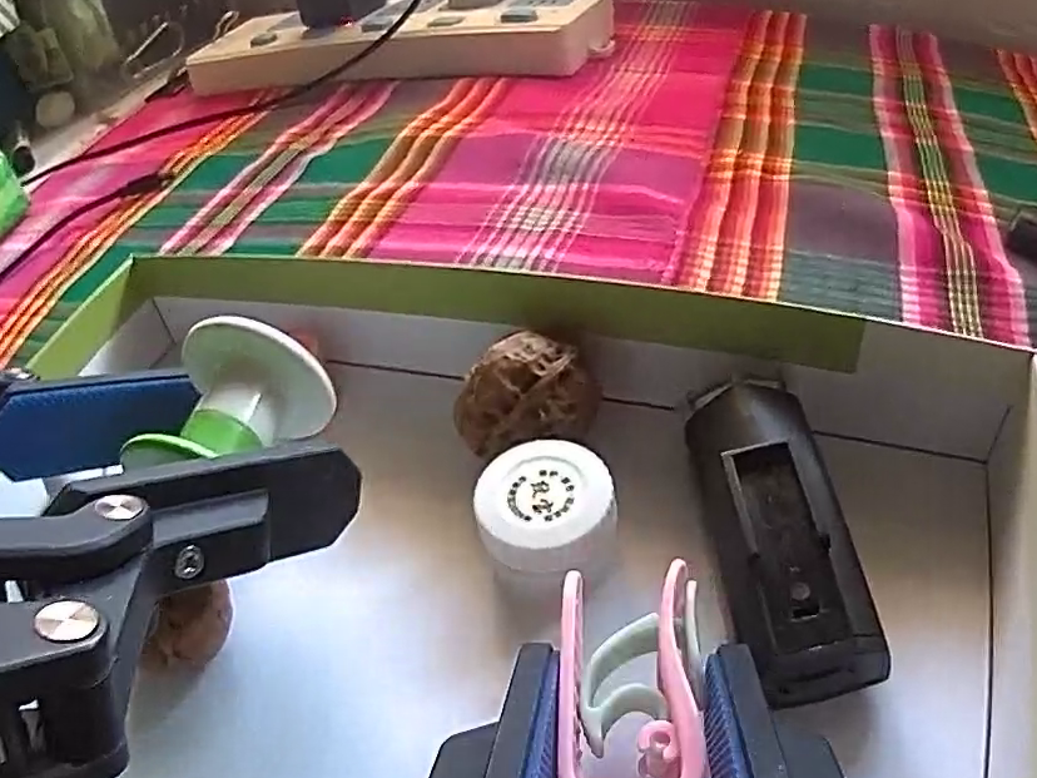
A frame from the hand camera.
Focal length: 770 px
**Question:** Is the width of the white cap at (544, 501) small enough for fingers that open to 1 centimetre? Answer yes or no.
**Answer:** no

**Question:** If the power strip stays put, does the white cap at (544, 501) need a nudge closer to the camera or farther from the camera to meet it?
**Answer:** farther

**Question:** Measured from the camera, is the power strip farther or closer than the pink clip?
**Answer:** farther

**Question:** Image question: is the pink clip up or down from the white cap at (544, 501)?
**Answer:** down

